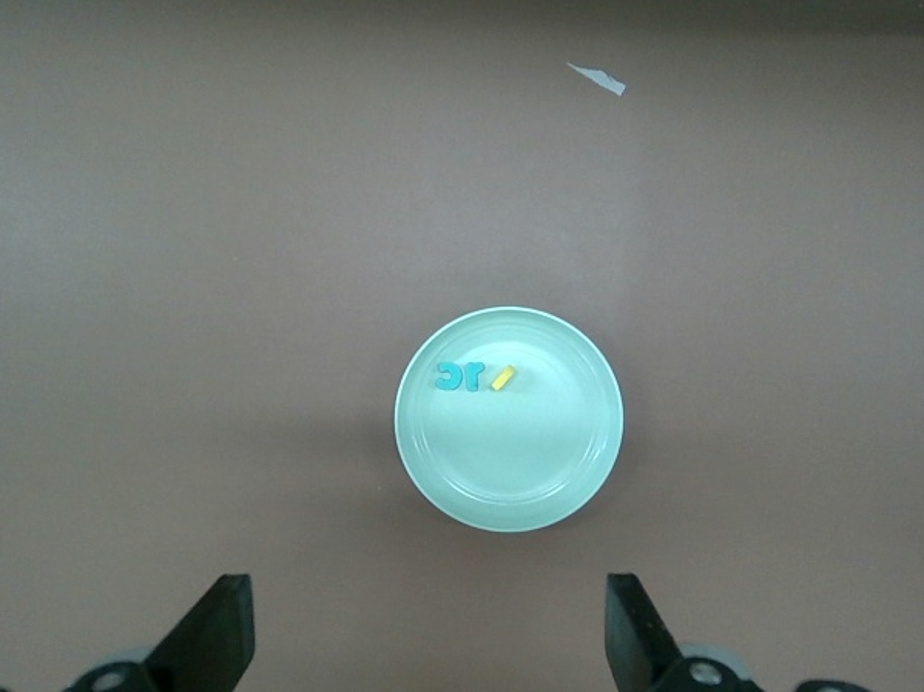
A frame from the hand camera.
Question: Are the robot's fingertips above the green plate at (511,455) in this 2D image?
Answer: no

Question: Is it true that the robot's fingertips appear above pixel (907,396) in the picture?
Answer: no

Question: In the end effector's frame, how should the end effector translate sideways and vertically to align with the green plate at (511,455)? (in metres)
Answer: 0.048 m right, 0.055 m down

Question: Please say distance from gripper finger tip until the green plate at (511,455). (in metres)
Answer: 0.378 m

